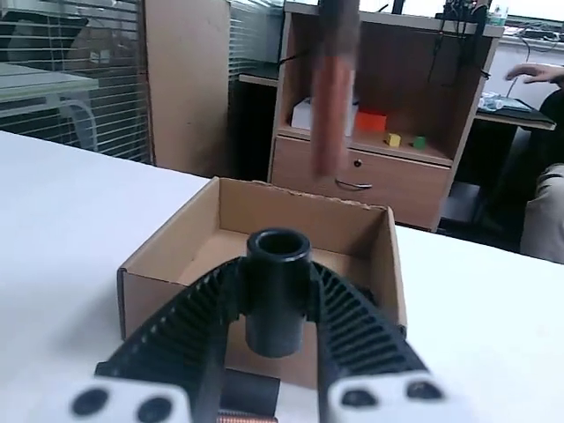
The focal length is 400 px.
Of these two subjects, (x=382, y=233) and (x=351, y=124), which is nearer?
(x=382, y=233)

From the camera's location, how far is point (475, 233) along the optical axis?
160.7 centimetres

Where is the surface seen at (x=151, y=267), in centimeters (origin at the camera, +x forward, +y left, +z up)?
(23.3, 7.4, -3.5)

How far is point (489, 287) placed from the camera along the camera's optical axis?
1.033ft

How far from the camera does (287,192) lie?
32.3 cm

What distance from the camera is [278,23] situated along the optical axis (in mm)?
1585

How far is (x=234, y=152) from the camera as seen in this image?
1452 millimetres

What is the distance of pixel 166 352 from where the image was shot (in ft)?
0.291

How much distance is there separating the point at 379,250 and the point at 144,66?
0.780m

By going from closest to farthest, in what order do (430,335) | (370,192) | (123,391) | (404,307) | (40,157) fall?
(123,391) → (404,307) → (430,335) → (40,157) → (370,192)

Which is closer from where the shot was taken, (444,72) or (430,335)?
(430,335)

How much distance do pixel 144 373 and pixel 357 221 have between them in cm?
25.4

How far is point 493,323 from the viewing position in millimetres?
278

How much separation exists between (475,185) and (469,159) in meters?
0.141

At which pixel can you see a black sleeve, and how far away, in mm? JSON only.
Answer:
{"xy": [278, 304], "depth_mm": 123}

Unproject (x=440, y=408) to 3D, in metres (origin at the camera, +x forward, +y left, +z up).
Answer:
(0.072, -0.029, -0.036)

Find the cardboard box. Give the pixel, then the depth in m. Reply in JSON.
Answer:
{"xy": [168, 272], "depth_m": 0.259}

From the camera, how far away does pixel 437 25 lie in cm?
91.0

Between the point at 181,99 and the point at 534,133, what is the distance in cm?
118.2
